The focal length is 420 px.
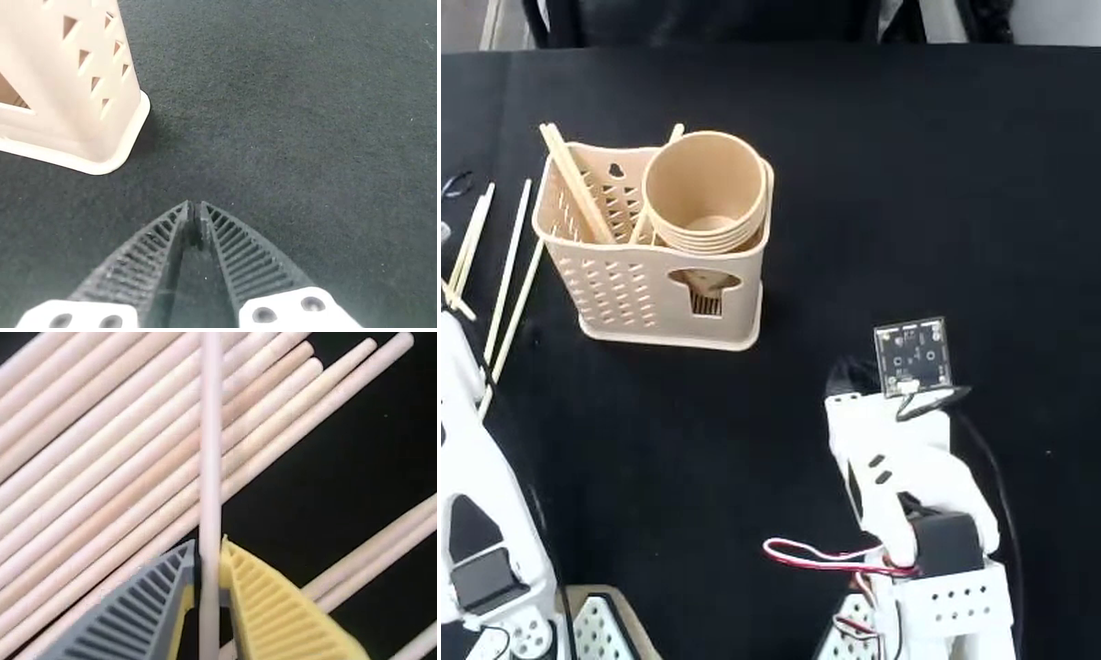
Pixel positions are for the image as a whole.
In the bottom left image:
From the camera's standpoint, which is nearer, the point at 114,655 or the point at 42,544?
the point at 114,655

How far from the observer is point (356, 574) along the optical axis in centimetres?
13.4

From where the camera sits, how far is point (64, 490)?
0.123m

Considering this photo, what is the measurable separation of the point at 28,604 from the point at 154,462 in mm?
57

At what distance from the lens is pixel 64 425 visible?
11.9 cm

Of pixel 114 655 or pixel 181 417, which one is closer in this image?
pixel 114 655

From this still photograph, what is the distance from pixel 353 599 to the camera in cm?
13.7

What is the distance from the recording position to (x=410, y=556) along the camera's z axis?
13.6 cm

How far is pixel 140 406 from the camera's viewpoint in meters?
0.120

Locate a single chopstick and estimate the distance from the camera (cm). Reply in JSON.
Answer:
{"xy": [212, 411], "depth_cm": 11.8}

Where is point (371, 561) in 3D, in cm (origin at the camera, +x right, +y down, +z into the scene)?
(4.9, 2.1, 13.4)

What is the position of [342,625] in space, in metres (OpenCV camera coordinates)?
(0.041, 0.043, 0.138)

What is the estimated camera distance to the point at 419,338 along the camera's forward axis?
4.89 inches

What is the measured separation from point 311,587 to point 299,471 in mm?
38

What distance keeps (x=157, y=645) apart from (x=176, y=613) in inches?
0.55

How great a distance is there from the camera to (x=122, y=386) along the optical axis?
0.119 meters

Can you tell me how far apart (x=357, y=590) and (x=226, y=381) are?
0.258 ft
